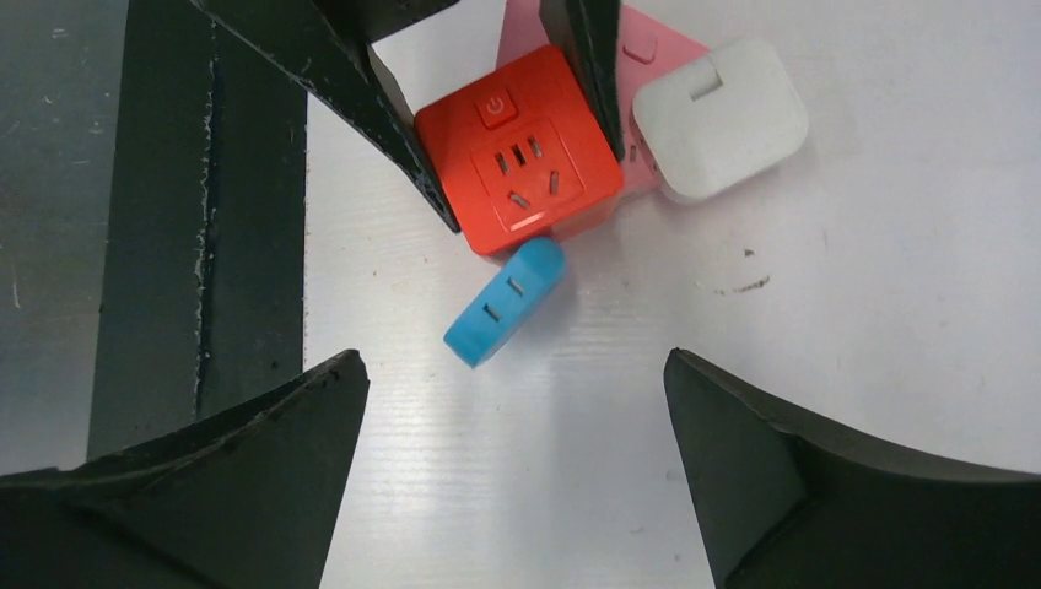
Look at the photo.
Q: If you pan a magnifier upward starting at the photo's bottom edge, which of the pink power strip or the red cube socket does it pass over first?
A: the red cube socket
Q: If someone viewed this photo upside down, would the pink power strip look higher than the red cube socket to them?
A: no
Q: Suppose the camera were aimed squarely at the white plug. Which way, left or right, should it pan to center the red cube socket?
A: left
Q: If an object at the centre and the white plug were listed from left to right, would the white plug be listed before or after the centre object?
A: after
